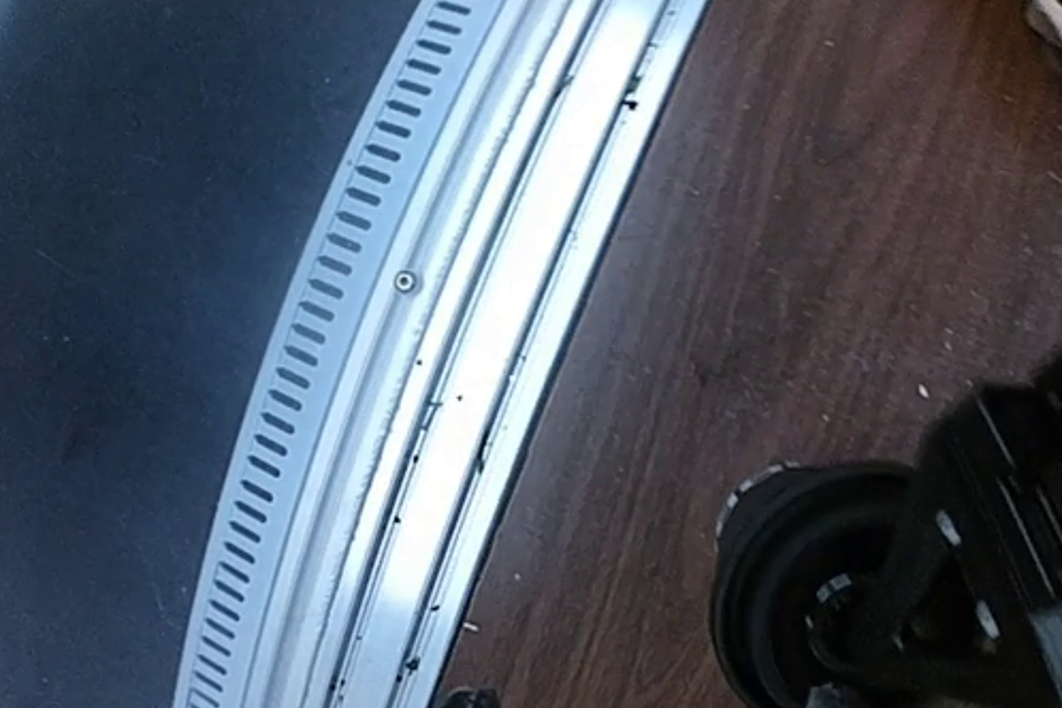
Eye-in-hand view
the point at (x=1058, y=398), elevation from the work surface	18.2 cm.
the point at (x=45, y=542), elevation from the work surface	0.0 cm.
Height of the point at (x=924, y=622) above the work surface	14.2 cm.
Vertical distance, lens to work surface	30.7 cm.
